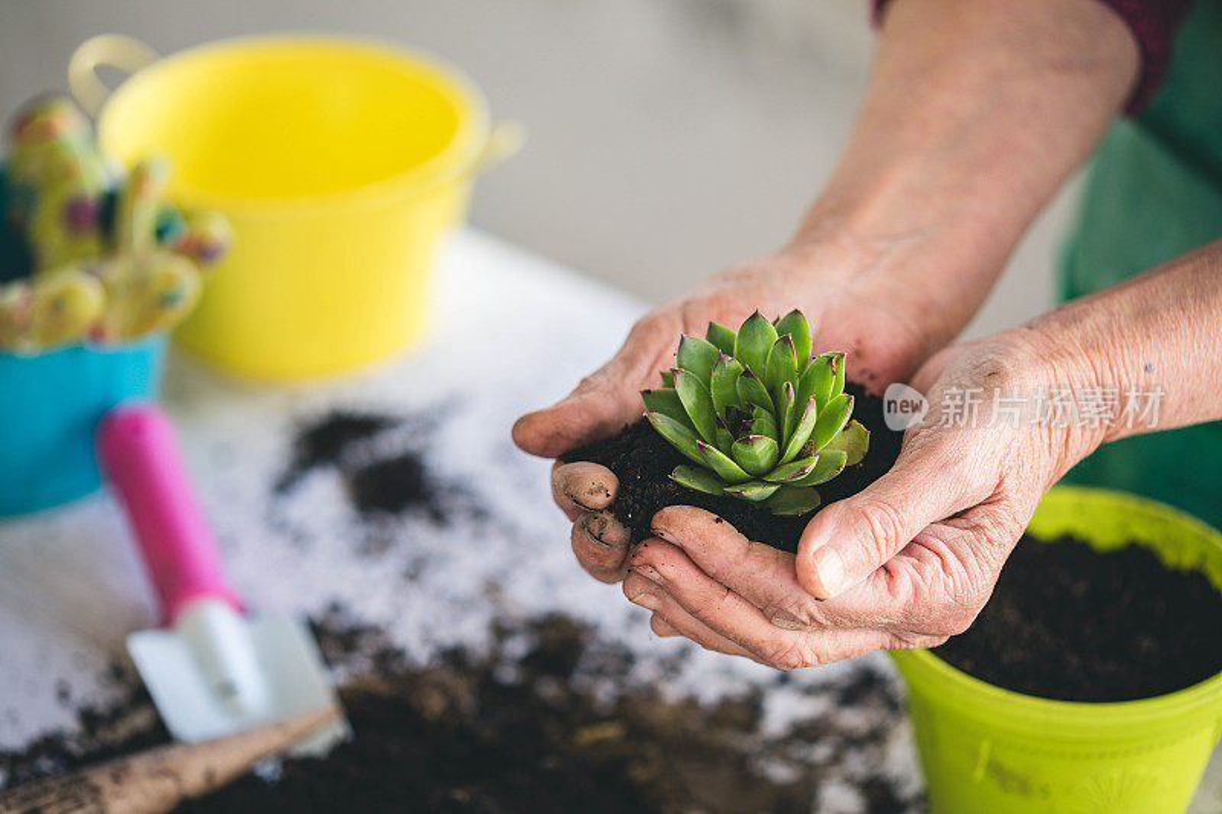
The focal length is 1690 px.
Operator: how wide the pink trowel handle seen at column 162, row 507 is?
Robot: about 2.9 centimetres
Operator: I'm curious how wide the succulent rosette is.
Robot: about 6.5 centimetres
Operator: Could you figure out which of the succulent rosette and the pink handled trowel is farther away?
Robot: the pink handled trowel
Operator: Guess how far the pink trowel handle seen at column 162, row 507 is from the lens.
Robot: about 67.7 centimetres
